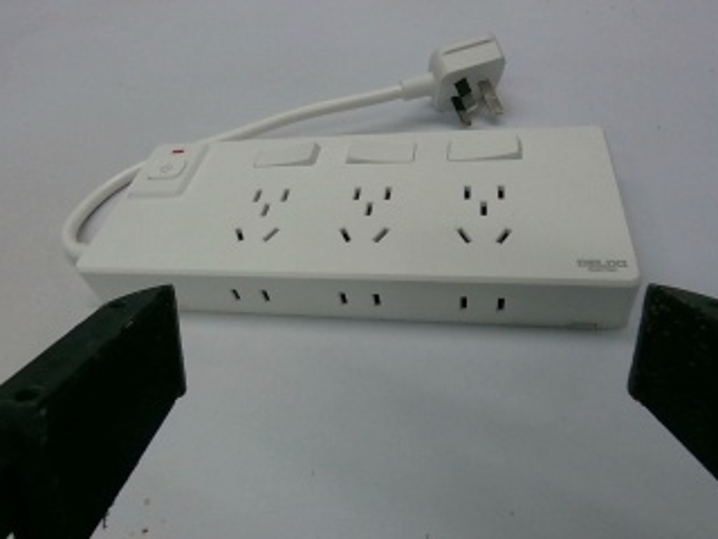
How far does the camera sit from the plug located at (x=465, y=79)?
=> about 24.7cm
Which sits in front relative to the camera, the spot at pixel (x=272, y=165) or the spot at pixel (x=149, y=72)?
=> the spot at pixel (x=272, y=165)
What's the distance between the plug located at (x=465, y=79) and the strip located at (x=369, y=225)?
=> about 11.2cm
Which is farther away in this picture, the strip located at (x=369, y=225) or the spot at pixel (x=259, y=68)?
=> the spot at pixel (x=259, y=68)
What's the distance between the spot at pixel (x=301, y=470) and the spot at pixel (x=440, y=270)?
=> about 7.9cm
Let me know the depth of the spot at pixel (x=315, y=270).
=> about 17.7cm
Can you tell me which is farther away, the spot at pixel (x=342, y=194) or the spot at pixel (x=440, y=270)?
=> the spot at pixel (x=342, y=194)
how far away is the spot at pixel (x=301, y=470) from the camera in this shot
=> about 15.5cm
